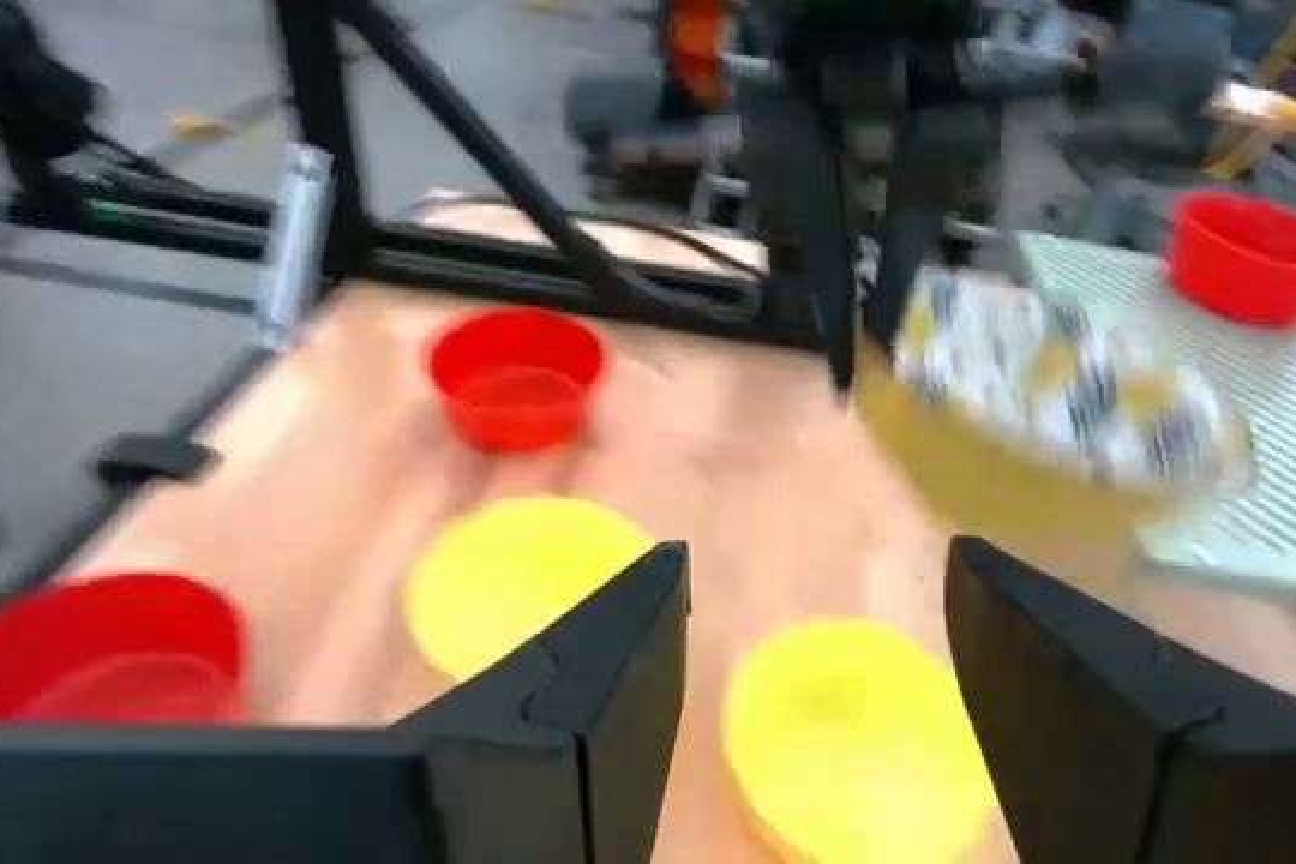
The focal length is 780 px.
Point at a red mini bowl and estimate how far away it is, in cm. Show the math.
Location: (517, 358)
Edge pixels: (433, 379), (598, 379)
Apparent size = 598 - 433 = 165 px
True size ≈ 10.8 cm
Depth = focal length · true size / apparent size = 780 · 10.8 / 165 = 51.1 cm
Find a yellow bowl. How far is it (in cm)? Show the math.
Location: (531, 553)
Edge pixels: (414, 633), (601, 506)
Apparent size = √((601 - 414)² + (633 - 506)²) = 226 px
True size ≈ 11.0 cm
Depth = focal length · true size / apparent size = 780 · 11.0 / 226 = 38.0 cm
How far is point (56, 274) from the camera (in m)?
1.750
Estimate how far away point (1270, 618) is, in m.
0.485
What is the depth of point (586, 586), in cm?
42.6
